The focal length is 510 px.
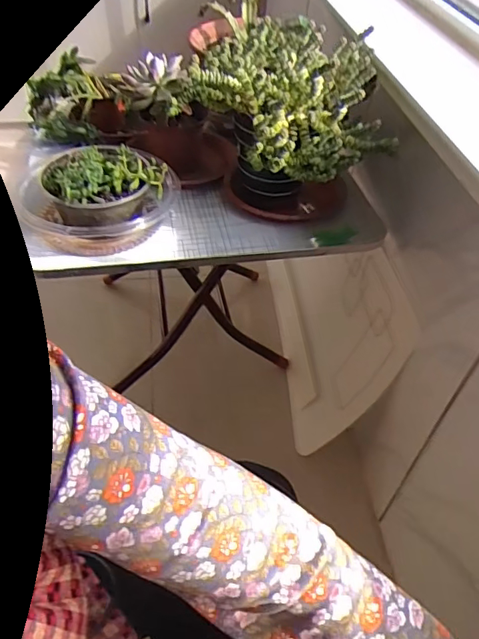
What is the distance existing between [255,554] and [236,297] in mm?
1196

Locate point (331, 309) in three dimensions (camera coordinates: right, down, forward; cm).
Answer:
(21.3, -2.2, 117.4)

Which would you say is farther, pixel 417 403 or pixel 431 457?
pixel 417 403

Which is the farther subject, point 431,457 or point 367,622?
point 431,457

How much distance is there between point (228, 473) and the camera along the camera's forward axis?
11.97 inches

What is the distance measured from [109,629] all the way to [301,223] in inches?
24.49

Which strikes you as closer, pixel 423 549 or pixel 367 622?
pixel 367 622

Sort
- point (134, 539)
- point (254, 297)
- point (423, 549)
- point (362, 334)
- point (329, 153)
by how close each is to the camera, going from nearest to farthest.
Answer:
point (134, 539), point (329, 153), point (423, 549), point (362, 334), point (254, 297)

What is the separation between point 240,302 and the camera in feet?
4.827

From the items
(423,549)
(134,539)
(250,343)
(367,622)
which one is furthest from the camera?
(250,343)

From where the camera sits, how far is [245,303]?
4.830ft

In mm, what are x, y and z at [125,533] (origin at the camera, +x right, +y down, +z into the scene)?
(-59, 111, 263)

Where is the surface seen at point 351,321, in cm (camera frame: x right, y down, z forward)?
(23.9, 0.4, 108.3)

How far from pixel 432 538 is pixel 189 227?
626 millimetres

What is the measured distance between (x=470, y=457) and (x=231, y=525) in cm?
51.8

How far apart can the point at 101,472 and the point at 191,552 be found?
0.071m

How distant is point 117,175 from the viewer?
737 mm

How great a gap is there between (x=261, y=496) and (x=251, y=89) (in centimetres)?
58.3

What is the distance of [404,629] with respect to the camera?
31.0cm

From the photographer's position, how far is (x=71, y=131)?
0.925 metres

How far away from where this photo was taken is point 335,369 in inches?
43.75

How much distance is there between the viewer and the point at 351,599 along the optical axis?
30.4 cm

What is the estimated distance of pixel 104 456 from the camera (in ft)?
0.821
